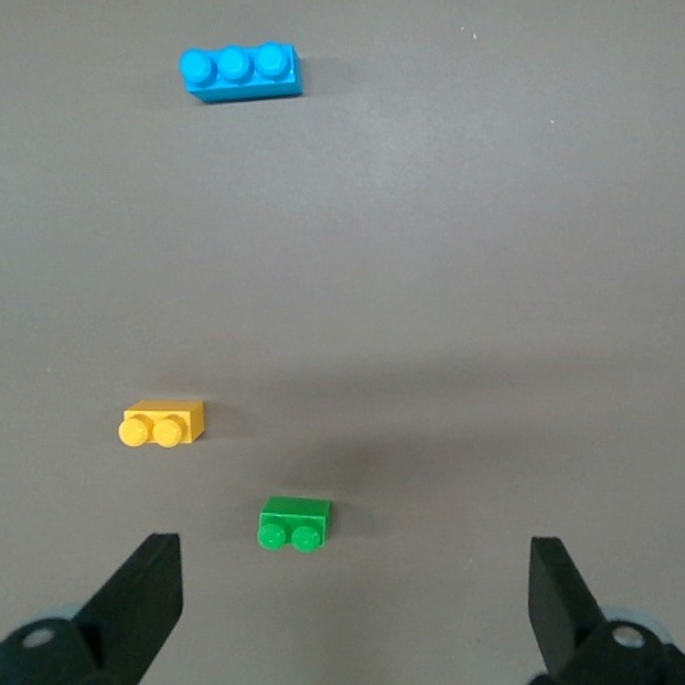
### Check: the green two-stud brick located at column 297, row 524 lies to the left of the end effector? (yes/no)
Yes

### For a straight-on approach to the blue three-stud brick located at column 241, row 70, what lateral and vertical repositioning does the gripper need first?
Left by 119 mm, up by 246 mm

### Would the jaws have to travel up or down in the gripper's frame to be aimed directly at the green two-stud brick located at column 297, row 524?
Down

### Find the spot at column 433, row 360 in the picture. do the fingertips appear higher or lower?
Lower

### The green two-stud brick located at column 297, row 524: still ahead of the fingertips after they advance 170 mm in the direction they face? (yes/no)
Yes

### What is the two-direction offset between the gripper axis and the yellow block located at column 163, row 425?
Left by 202 mm, down by 61 mm

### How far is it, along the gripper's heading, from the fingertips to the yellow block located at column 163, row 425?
367 mm

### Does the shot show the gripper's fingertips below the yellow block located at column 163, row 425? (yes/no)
Yes

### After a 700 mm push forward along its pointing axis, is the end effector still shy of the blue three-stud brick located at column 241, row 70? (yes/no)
No

